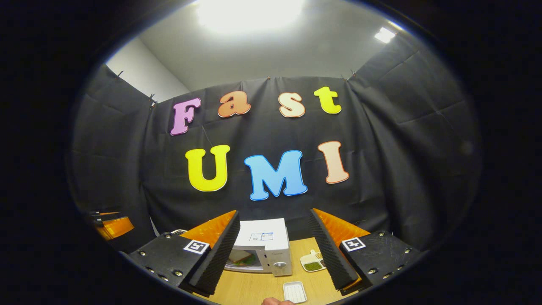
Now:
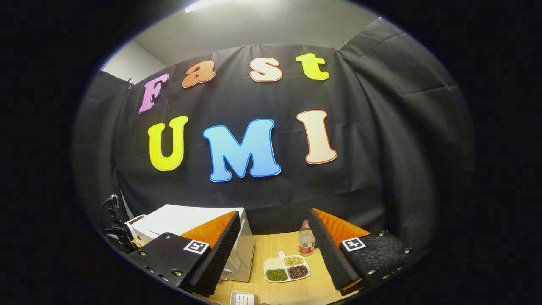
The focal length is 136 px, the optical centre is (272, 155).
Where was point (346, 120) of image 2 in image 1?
[355, 147]
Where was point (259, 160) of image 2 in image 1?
[291, 182]
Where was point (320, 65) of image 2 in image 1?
[333, 98]
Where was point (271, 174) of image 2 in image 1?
[300, 193]
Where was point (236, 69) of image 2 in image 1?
[266, 102]
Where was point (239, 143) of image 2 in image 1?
[275, 169]
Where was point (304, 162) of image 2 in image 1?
[324, 182]
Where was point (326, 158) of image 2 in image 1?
[341, 178]
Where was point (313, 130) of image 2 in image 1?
[330, 158]
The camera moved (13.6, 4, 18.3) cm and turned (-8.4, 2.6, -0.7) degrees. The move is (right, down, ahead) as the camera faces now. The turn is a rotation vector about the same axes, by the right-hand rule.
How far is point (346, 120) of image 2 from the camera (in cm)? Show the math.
Match in image 1: (355, 147)
Lens distortion: too large to triangulate
Depth ≈ 63.5 cm
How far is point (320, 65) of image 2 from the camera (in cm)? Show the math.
Match in image 1: (333, 98)
Lens distortion: too large to triangulate
Depth ≈ 65.4 cm
